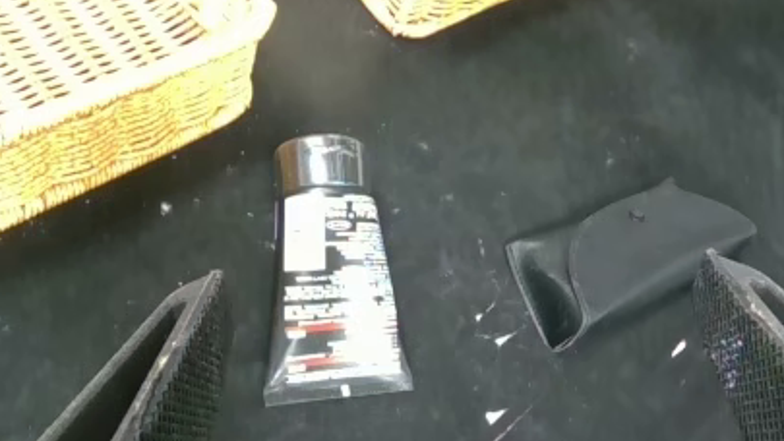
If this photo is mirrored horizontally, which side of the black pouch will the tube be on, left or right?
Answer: right
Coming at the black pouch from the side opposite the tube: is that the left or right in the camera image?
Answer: right
